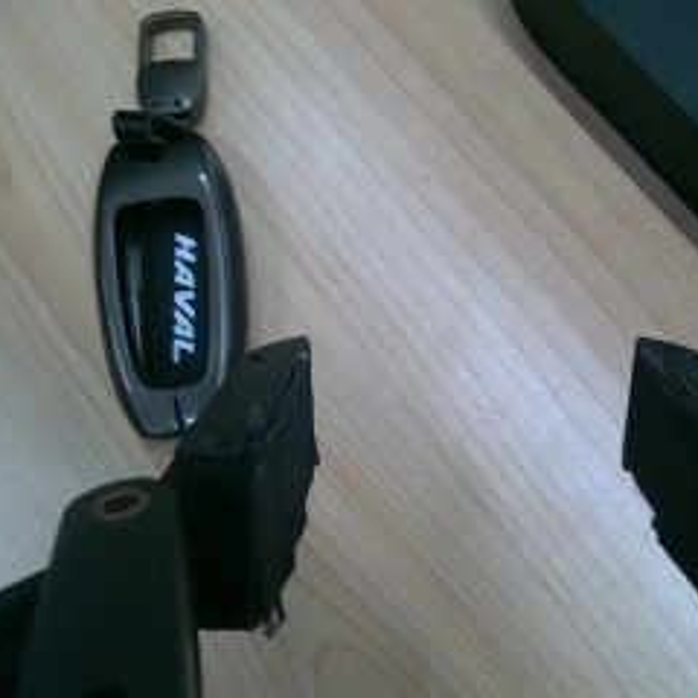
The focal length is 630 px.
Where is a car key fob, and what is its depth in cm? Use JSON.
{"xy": [167, 245], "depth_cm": 18.0}
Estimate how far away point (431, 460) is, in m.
0.180
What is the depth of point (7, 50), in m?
0.208
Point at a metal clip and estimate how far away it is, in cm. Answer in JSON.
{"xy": [167, 79], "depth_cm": 19.7}
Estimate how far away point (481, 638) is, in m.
0.169
